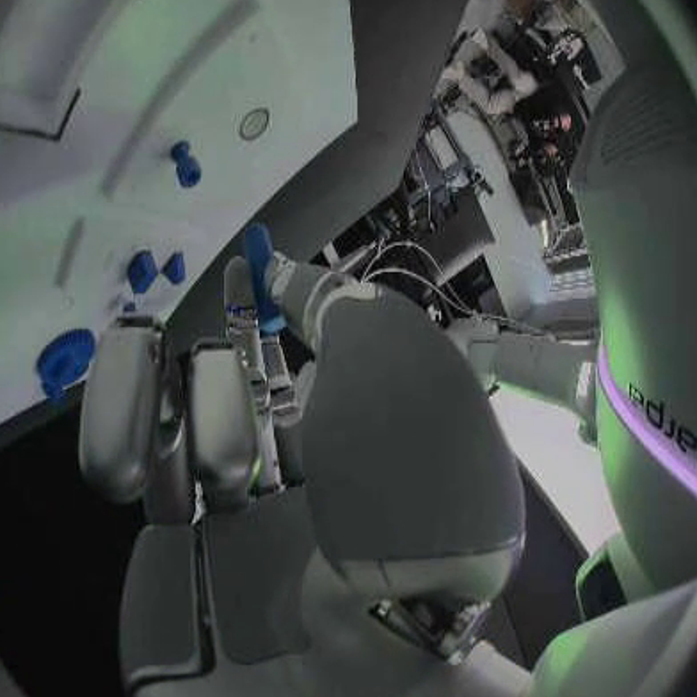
### Order pixel x=448, y=189 and pixel x=171, y=237 by distance to the camera: which is closest?
Pixel x=171, y=237

### From this vantage point, how far off is the blue peg at pixel x=185, y=164?
9.1 cm

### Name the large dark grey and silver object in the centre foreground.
A robotic hand

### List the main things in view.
A grey robotic hand, a pale panel with several blue parts, a light-coloured robot body with a purple stripe, and a cluttered background with cables are in view.

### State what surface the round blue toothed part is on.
The round blue toothed part is on the pale, light-coloured panel.

